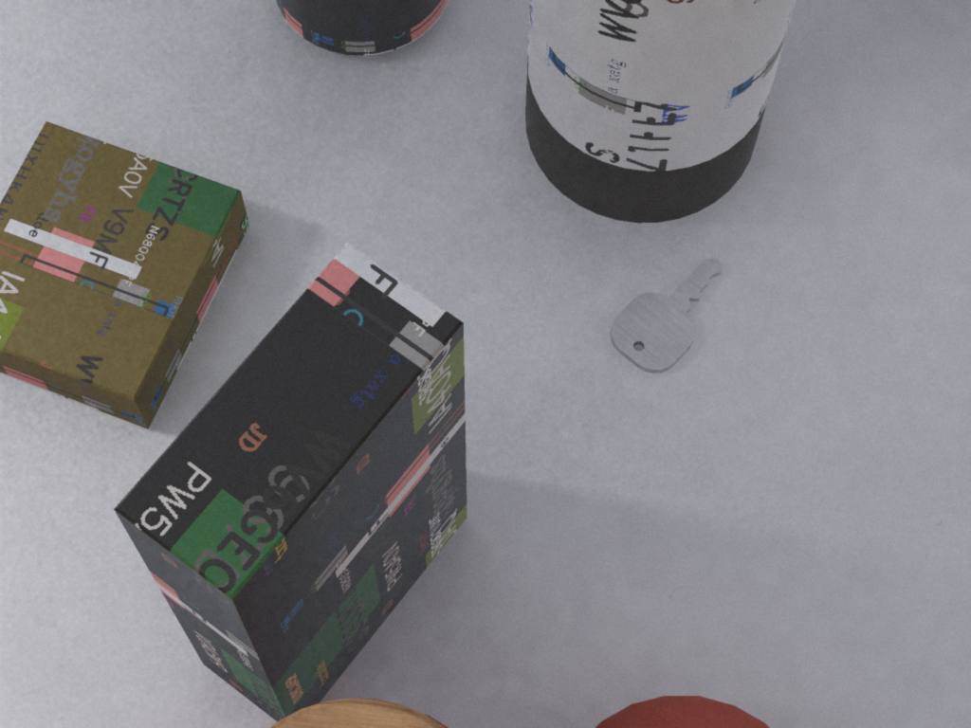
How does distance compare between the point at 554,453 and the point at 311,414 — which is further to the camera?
the point at 554,453

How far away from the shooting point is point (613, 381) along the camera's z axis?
659mm

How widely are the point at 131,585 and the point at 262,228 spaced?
0.463 ft

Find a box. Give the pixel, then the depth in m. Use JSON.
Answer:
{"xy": [311, 485], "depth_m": 0.468}

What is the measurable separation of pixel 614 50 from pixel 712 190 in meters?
0.107

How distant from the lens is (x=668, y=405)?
0.656m

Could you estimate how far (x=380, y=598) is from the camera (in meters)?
0.599

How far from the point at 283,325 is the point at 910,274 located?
28.3 centimetres

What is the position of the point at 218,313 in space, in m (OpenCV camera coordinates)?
(-0.097, -0.018, 0.669)

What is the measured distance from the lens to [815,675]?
2.029ft

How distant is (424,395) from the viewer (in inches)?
19.56

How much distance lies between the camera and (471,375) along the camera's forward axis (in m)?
0.660

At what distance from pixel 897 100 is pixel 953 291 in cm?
8.2

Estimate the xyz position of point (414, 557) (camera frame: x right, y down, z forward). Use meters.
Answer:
(-0.023, 0.064, 0.606)

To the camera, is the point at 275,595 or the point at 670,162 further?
the point at 670,162

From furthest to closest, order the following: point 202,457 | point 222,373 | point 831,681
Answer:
point 222,373 > point 831,681 > point 202,457

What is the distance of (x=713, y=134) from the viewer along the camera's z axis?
63.1 centimetres

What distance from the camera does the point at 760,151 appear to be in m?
0.696
